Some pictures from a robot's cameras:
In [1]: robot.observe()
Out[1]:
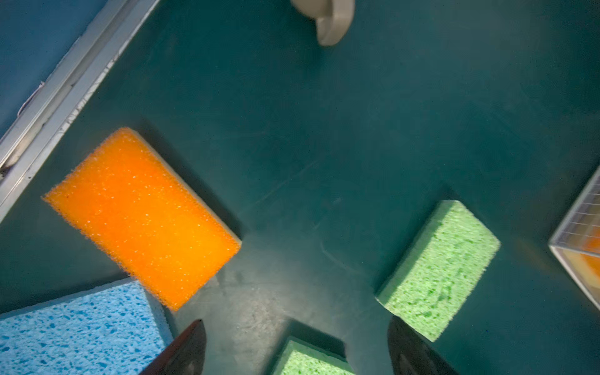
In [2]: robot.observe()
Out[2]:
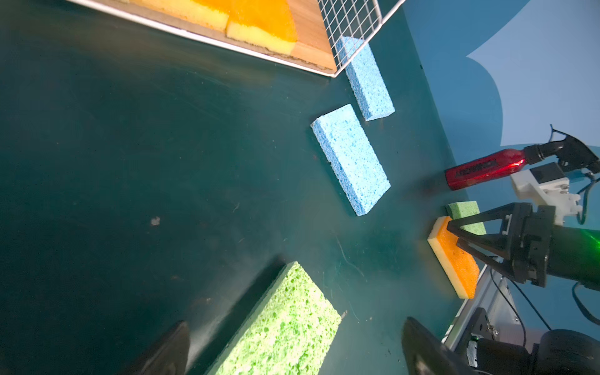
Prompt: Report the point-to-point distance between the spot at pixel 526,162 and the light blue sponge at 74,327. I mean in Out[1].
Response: About 0.443 m.

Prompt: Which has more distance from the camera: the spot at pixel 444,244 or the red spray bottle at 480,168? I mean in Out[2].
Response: The red spray bottle at 480,168 lies farther out.

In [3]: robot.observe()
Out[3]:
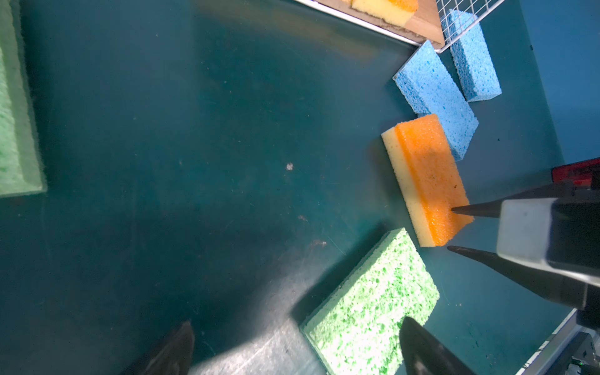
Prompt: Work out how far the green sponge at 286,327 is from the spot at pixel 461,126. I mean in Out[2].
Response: They're about 0.598 m apart.

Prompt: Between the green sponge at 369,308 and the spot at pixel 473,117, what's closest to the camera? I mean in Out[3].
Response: That's the green sponge at 369,308.

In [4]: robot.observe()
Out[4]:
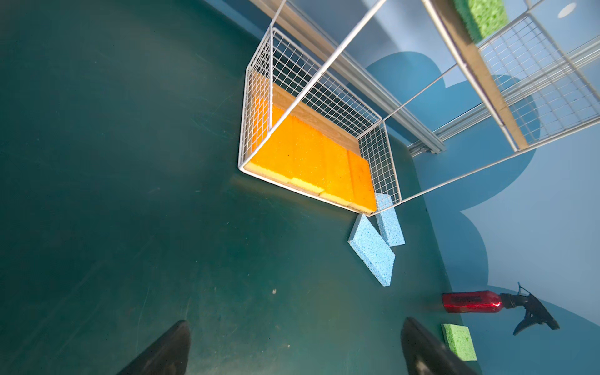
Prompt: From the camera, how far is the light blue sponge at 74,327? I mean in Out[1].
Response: It's 0.154 m away.

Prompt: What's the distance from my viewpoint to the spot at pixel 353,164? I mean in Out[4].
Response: Roughly 0.413 m from the viewpoint.

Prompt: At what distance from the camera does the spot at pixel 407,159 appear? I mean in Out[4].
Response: It's roughly 0.717 m from the lens.

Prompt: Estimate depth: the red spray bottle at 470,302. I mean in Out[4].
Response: It's 0.507 m away.

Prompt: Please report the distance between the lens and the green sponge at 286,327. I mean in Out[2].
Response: It's 0.156 m away.

